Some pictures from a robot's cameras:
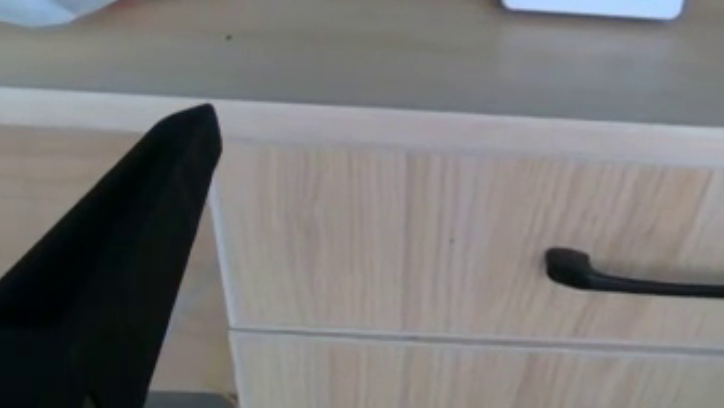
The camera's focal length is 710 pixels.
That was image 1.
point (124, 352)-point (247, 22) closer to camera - point (124, 352)
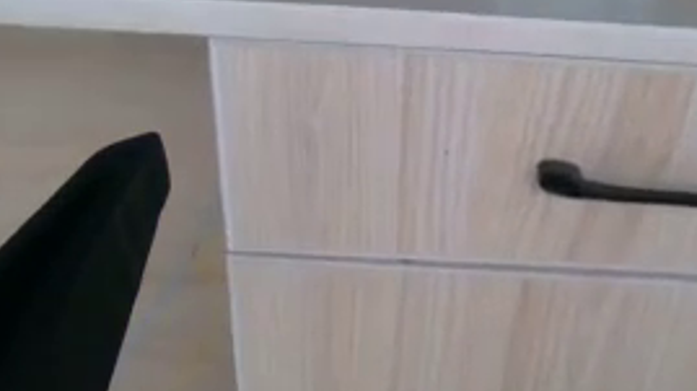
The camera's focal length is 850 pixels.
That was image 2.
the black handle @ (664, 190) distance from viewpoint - 42.1 cm
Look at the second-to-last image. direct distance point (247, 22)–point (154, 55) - 5.0 cm
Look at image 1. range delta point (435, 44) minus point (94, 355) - 26.0 cm
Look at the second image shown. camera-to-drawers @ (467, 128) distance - 42.4 cm
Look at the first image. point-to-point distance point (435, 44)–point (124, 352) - 27.7 cm
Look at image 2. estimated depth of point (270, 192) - 46.0 cm
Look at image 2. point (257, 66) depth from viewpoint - 41.4 cm
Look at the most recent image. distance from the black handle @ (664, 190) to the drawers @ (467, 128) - 10.6 cm
